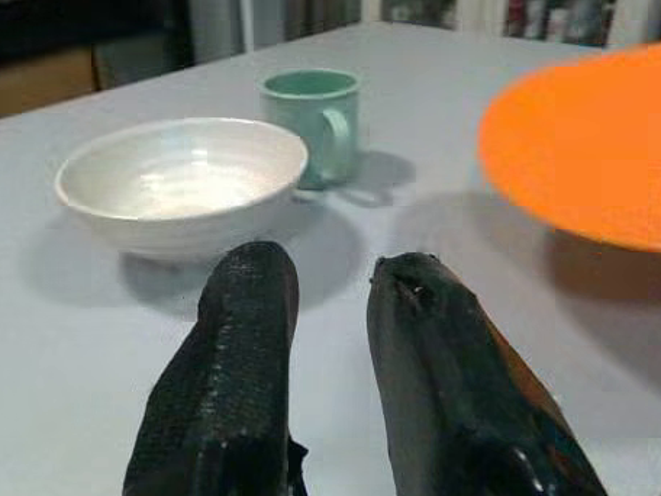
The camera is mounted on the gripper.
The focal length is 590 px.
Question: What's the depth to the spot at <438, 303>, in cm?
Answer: 7.7cm

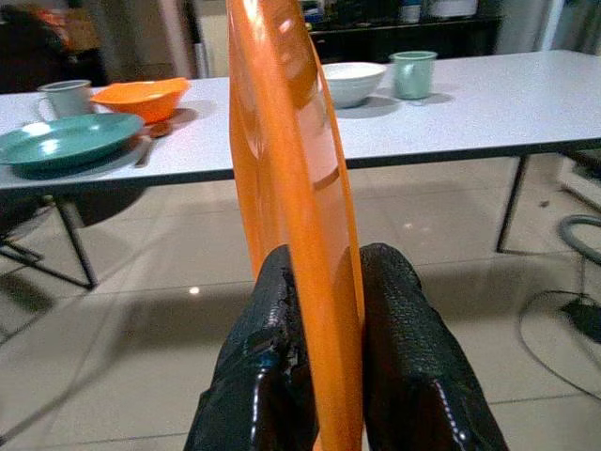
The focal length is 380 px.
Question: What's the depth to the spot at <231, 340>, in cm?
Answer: 6.6cm

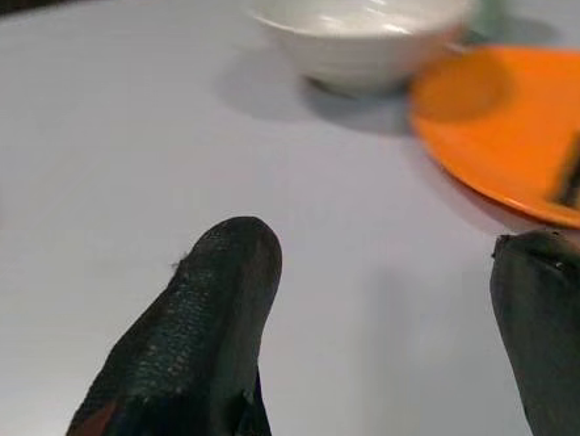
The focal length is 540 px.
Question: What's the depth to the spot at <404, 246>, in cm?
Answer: 25.9cm

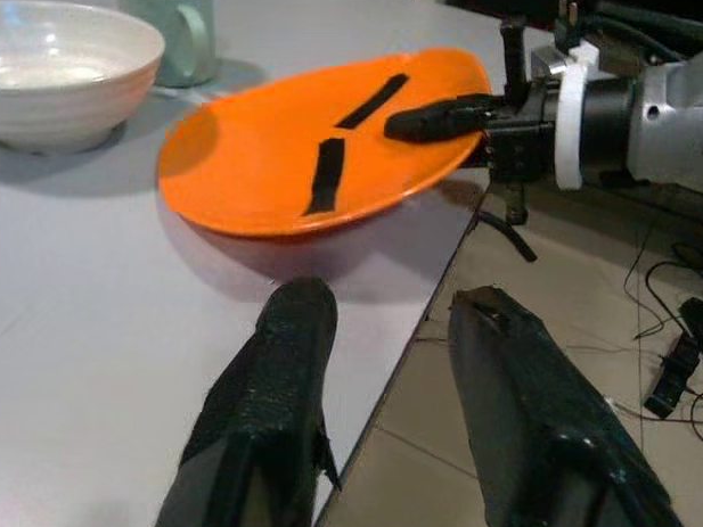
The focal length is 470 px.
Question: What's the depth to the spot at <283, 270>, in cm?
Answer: 24.4cm

